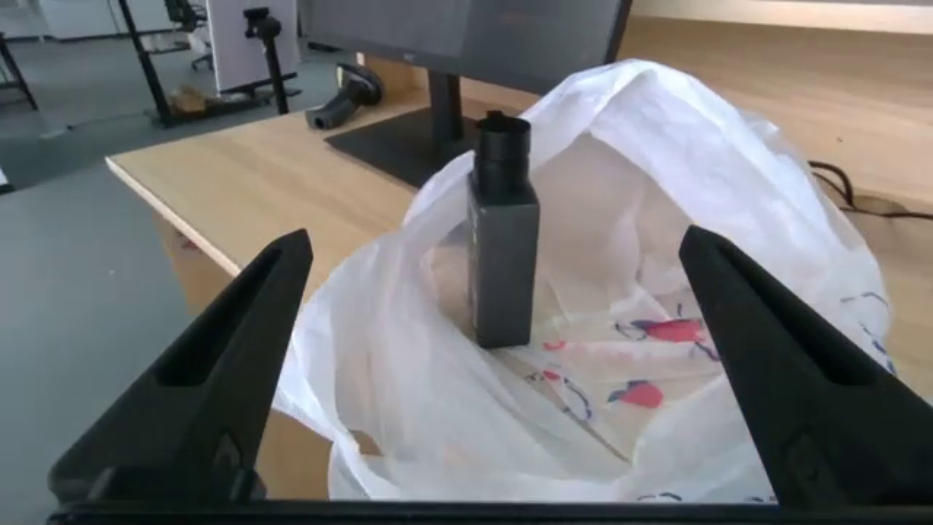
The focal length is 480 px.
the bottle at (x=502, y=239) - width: 3.6 cm
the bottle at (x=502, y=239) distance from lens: 26.6 cm
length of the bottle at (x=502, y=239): 14.1 cm
